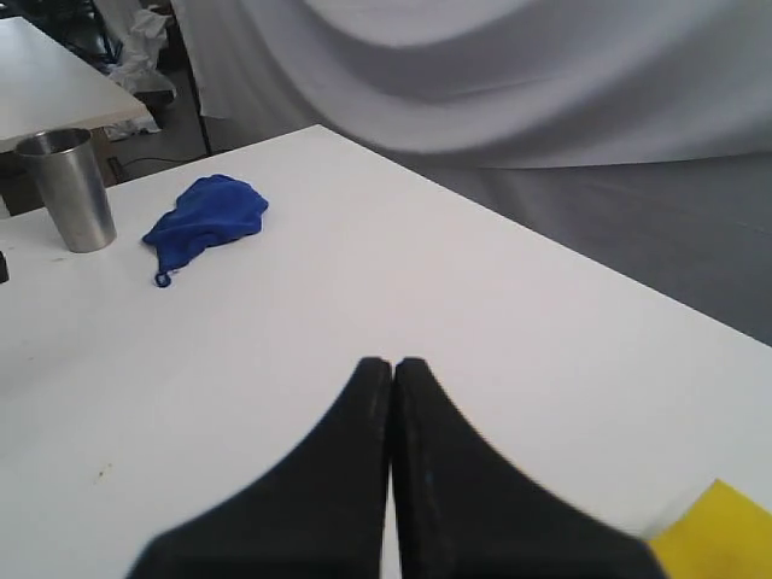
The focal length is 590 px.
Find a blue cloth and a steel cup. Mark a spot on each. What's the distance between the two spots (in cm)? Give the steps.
Blue cloth: pixel (206, 223), depth ≈ 77.8 cm
Steel cup: pixel (72, 186), depth ≈ 72.6 cm
Offset in the image plane ≈ 15.1 cm
Depth offset = 77.8 - 72.6 = 5.2 cm
Straight-line distance = √(offset in the image plane² + depth offset²) = √(15.1² + 5.2²) = 16.0 cm
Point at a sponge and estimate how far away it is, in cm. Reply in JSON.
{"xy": [713, 538], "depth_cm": 37.5}
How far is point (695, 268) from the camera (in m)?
1.253
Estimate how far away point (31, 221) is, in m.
0.875
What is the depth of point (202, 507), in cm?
47.5
